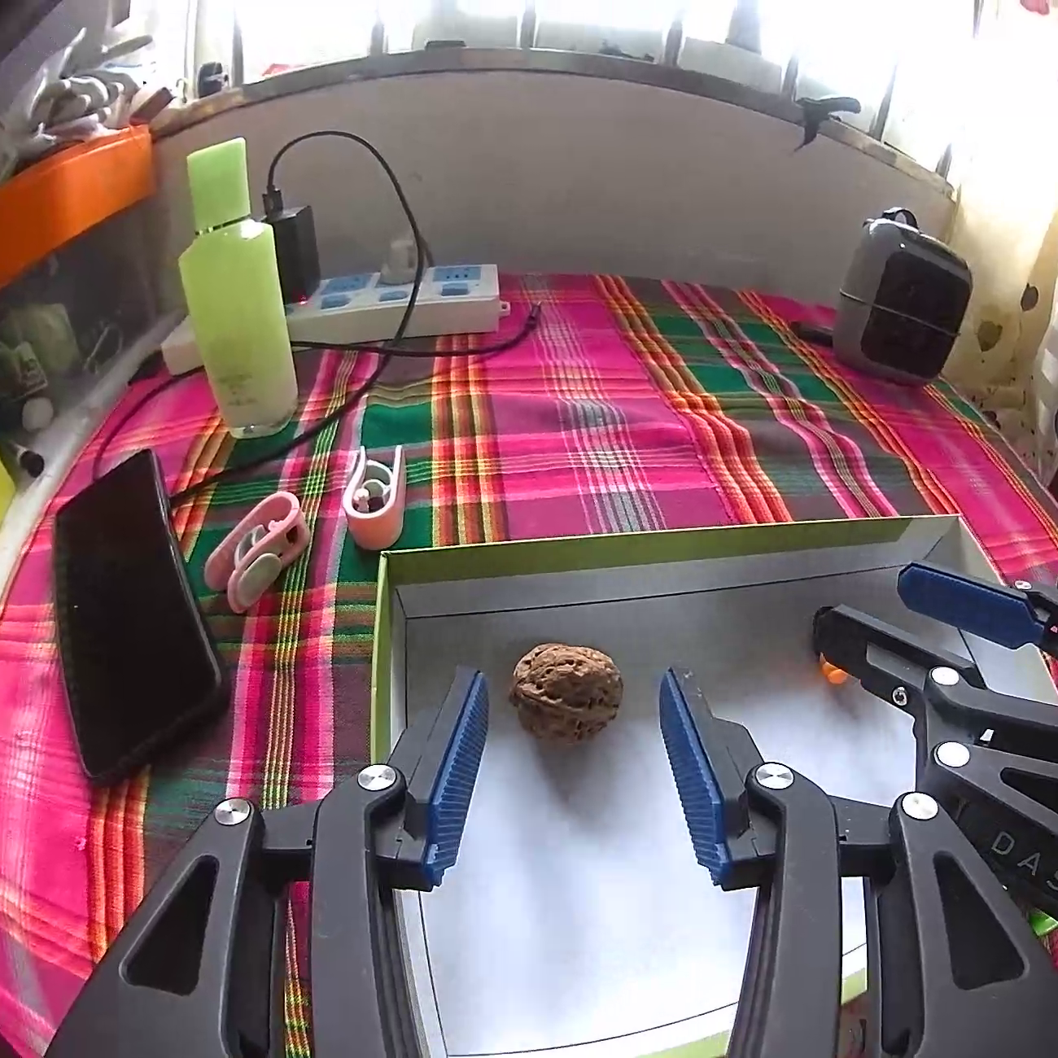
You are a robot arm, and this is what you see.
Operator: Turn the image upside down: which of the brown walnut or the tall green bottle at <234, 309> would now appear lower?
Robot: The tall green bottle.
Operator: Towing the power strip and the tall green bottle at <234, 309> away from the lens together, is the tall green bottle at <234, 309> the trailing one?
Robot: Yes.
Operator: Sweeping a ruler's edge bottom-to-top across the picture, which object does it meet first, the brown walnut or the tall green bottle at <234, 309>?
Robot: The brown walnut.
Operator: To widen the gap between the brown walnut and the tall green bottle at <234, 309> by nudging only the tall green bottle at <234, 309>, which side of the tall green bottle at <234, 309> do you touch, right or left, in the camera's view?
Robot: Right.
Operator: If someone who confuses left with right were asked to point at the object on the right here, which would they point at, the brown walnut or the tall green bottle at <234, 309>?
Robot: The tall green bottle.
